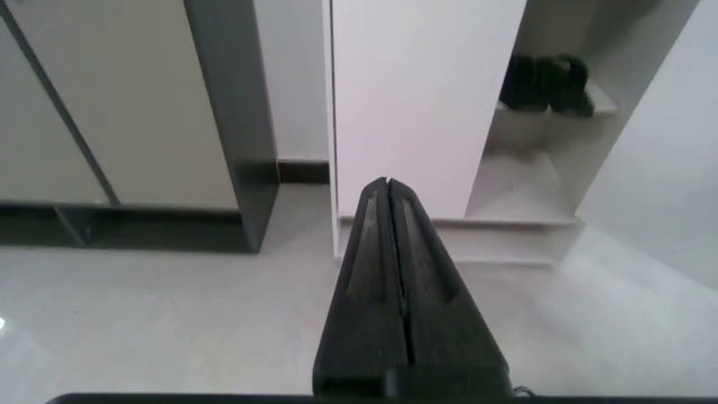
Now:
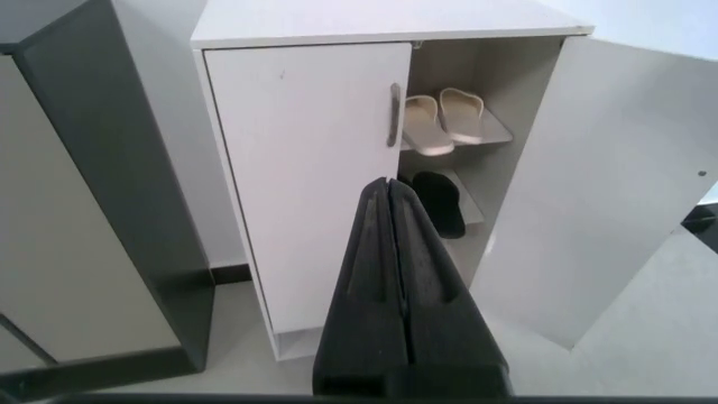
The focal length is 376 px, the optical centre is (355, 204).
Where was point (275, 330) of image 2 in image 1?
[342, 211]
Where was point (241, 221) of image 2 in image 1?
[331, 21]
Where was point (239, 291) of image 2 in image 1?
[305, 191]
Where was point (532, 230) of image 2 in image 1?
[700, 96]
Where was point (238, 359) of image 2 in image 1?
[296, 252]
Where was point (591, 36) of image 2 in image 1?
out of view
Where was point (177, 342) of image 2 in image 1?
[238, 204]
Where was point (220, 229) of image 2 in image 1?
[296, 111]
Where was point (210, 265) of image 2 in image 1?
[278, 157]
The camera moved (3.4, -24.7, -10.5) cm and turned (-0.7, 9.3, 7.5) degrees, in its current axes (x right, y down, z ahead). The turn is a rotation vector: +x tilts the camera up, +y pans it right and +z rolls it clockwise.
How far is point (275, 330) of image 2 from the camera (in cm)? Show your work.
Same point in image 1: (342, 211)
Lens distortion: small
Without the rotation = (342, 211) rotated by (0.7, -9.3, -7.5) degrees = (281, 212)
Shift in y = 212 − 330 = -118 px
Pixels from centre = 212 − 204 = 8 px
Depth = (focal length × move down − pixels from centre × move ahead) / shift = (376 × (-24.7) − 8 × (-10.5)) / (-118) = (-9287.2 − (-84)) / (-118) = -9203.2 / (-118) = 78.0 cm
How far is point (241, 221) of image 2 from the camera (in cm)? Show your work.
Same point in image 1: (331, 21)
Lens distortion: small
Without the rotation = (331, 21) rotated by (0.7, -9.3, -7.5) degrees = (243, 19)
Shift in y = 19 − 221 = -202 px
Pixels from centre = 19 − 204 = -185 px
Depth = (focal length × move down − pixels from centre × move ahead) / shift = (376 × (-24.7) − (-185) × (-10.5)) / (-202) = (-9287.2 − 1942.5) / (-202) = -11229.7 / (-202) = 55.6 cm
